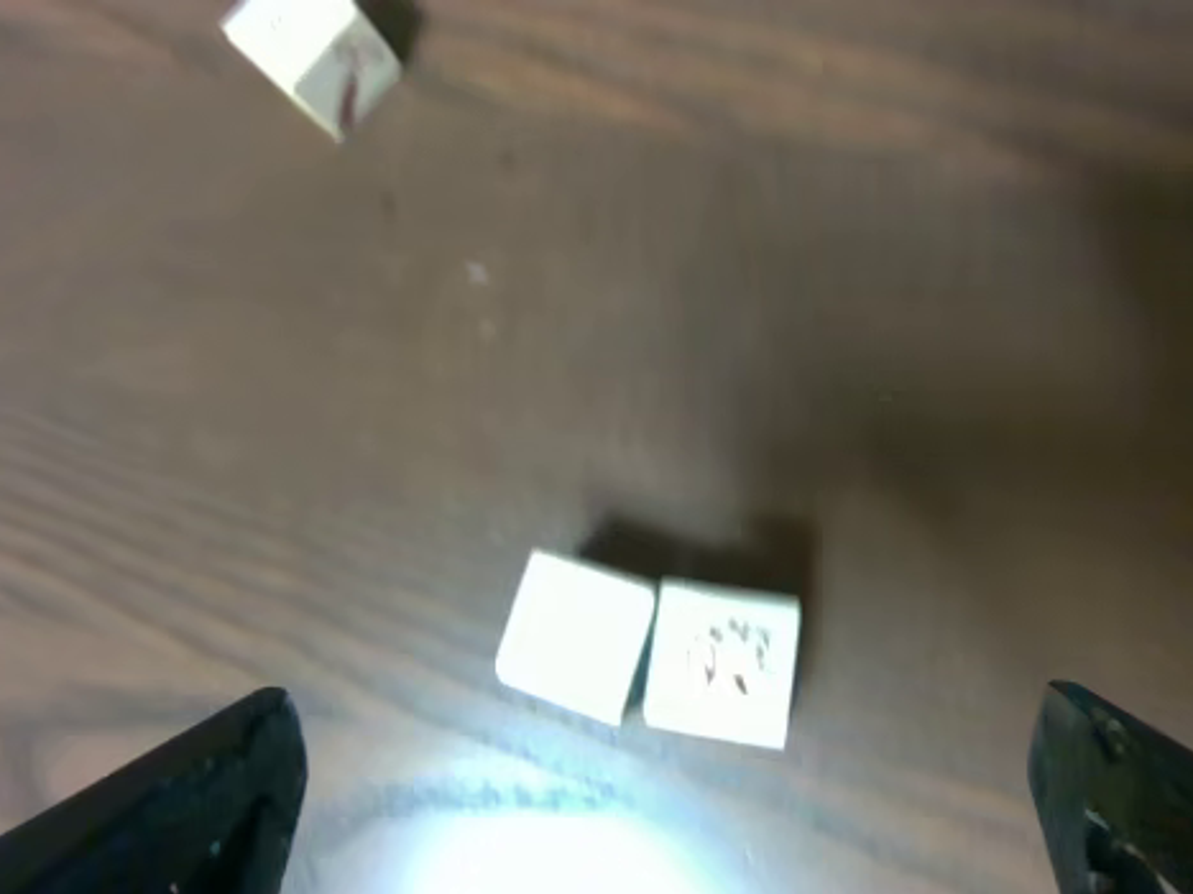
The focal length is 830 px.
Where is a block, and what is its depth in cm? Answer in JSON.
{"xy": [583, 609], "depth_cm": 18.6}
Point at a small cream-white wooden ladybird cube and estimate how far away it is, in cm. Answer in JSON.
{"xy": [719, 698], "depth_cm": 17.8}
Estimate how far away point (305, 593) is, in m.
0.232
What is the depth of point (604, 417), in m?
0.225
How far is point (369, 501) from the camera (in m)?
0.233
